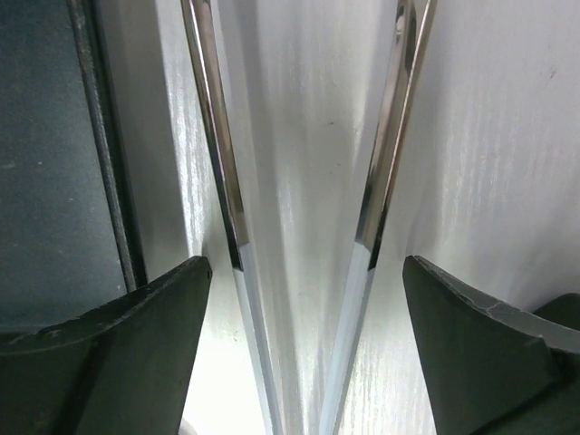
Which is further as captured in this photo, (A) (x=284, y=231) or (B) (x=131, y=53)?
(A) (x=284, y=231)

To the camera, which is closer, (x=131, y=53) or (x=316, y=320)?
(x=131, y=53)

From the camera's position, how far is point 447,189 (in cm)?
14.3

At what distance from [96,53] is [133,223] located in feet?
0.162

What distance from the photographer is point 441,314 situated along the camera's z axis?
0.342ft

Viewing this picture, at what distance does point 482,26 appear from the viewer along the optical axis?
123 mm

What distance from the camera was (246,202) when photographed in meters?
0.147

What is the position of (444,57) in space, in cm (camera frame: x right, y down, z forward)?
(5.1, -5.3, 12.7)

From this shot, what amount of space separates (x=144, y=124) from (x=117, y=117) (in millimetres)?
22

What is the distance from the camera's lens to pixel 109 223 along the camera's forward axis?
0.150 metres

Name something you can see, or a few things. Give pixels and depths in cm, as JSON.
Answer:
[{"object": "tray", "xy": [8, 163], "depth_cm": 14.3}]

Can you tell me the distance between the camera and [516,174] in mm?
140

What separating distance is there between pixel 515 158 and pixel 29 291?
0.637 feet

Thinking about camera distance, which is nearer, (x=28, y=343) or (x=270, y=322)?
(x=28, y=343)

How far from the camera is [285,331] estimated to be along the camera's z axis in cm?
16.7

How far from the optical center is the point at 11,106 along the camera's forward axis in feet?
0.445

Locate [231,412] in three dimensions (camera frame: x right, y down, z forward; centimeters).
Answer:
(-2.7, 9.2, 18.4)

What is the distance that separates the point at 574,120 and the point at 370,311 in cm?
10.4
